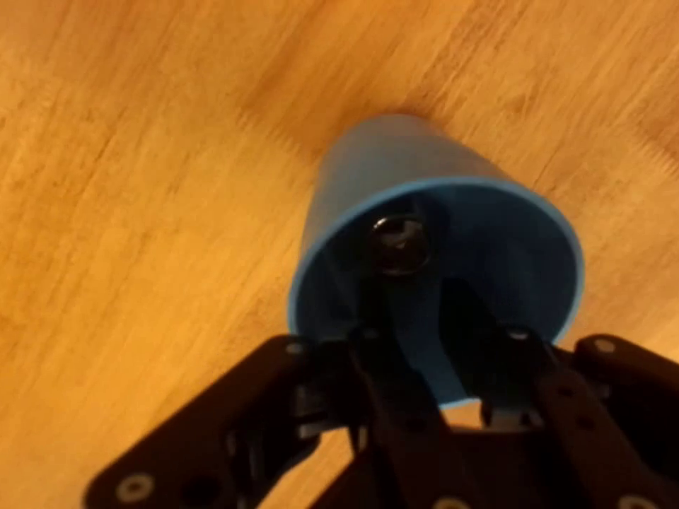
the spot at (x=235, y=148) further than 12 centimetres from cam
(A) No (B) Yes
(B)
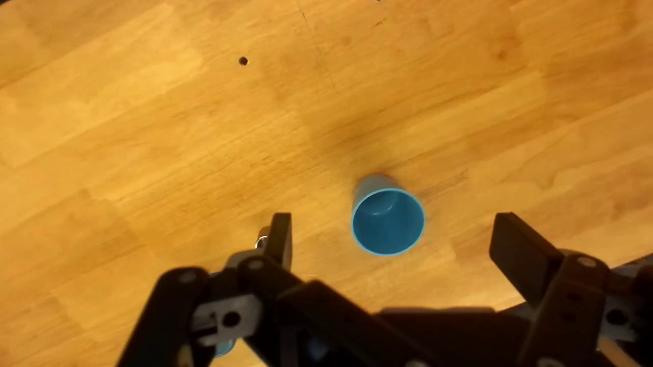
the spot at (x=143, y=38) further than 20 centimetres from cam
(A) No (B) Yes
(B)
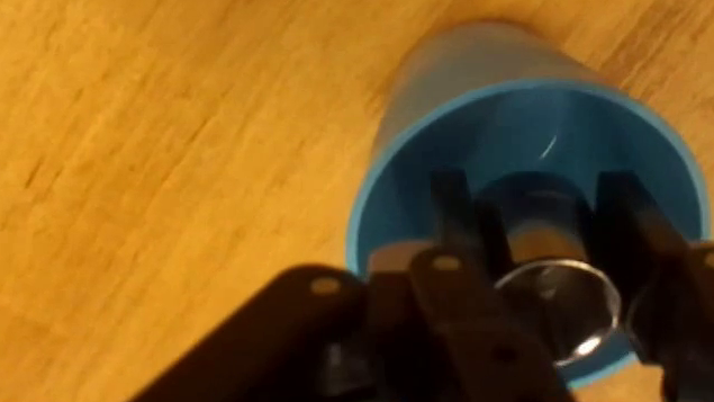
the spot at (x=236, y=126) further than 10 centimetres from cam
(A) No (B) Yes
(B)
